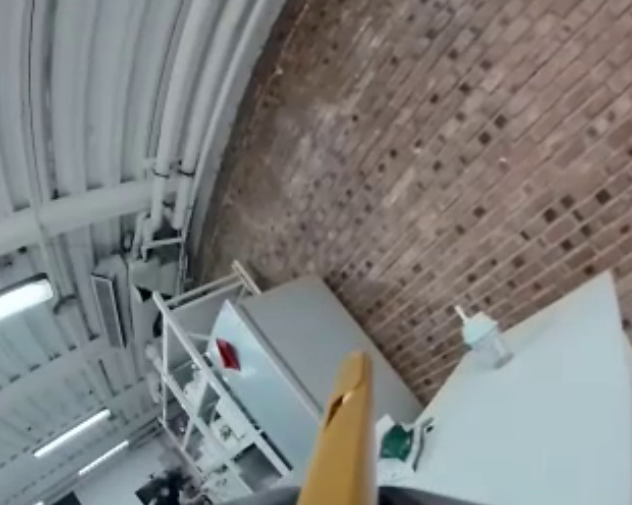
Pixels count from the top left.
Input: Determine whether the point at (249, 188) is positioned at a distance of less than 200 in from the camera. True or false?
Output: true
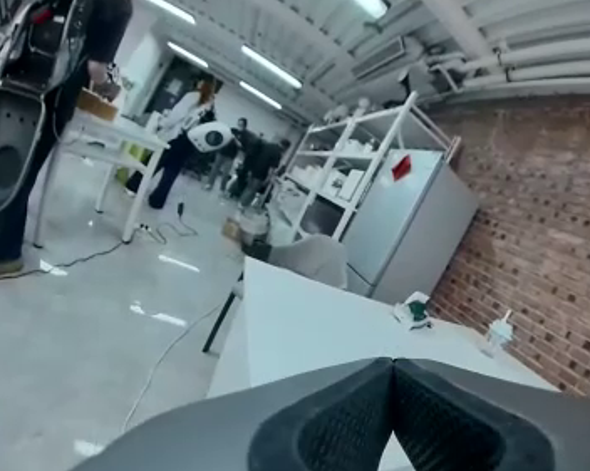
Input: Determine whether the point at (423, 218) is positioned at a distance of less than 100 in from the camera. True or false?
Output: true
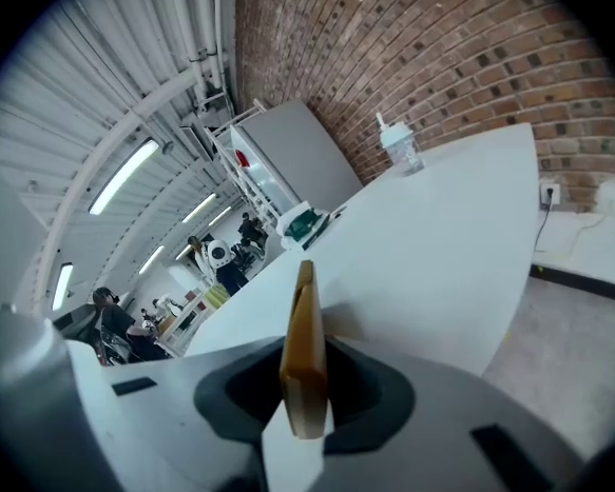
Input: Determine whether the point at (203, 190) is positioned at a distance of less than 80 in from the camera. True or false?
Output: false
